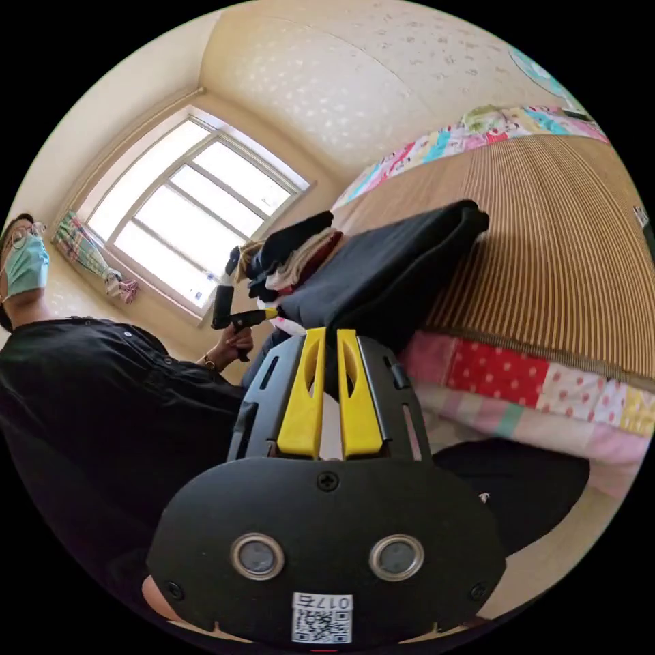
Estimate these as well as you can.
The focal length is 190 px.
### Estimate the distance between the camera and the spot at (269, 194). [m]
1.77 meters

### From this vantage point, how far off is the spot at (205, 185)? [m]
1.51 meters

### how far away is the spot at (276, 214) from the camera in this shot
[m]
1.77 meters

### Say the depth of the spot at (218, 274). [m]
1.82 meters

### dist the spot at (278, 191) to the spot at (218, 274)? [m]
1.17 meters

